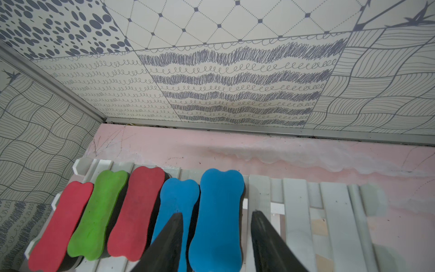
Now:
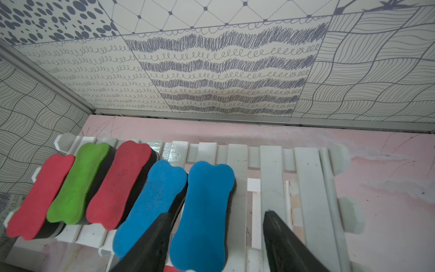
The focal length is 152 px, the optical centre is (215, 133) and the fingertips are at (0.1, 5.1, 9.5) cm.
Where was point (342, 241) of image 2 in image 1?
out of view
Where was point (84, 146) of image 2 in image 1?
[103, 173]
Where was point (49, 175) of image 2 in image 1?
[69, 203]
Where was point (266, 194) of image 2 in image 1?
[292, 234]
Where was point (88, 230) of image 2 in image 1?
[106, 262]
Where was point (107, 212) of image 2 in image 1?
[129, 243]
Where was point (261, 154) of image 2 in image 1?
[284, 188]
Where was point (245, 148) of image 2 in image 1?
[267, 180]
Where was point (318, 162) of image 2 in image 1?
[347, 200]
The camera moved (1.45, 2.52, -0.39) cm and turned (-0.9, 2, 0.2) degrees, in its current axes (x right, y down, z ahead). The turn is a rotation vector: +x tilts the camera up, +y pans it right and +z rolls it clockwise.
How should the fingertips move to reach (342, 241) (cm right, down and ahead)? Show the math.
Same point in image 1: out of view, so can't triangulate
Depth by eye: about 10.5 cm
Right of the camera: about 8.8 cm
Down from the camera: about 7.0 cm
Offset = (right, down, depth) - fingertips = (8.8, 7.0, 10.5) - (0.1, 5.1, 9.5) = (8.7, 1.9, 1.0) cm
Would closing now pinch that exact spot? no
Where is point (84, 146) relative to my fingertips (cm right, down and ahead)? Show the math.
Same point in image 1: (103, 173)
Lens distortion: small
Corrected for the turn = (103, 173) rotated by (0.9, -2, -0.2) degrees = (95, 172)
Shift in y = 172 - 146 = 26 px
Pixels from centre = 172 - 133 = 39 px
Depth = (focal length * move down - pixels from centre * move ahead) / shift = (152 * 2.52 - 39 * (-0.39)) / 26 = (383.04 - (-15.21)) / 26 = 398.25 / 26 = 15.3 cm
Right of the camera = (x - centre x) * depth / focal length = (84 - 215) * 15.3 / 152 = -13.2 cm
Down from the camera = (y - centre y) * depth / focal length = (146 - 133) * 15.3 / 152 = 1.3 cm
Offset = (right, down, depth) - fingertips = (-13.2, 1.3, 15.3) - (0.1, 5.1, 9.5) = (-13.3, -3.8, 5.8) cm
Would closing now pinch that exact spot? no
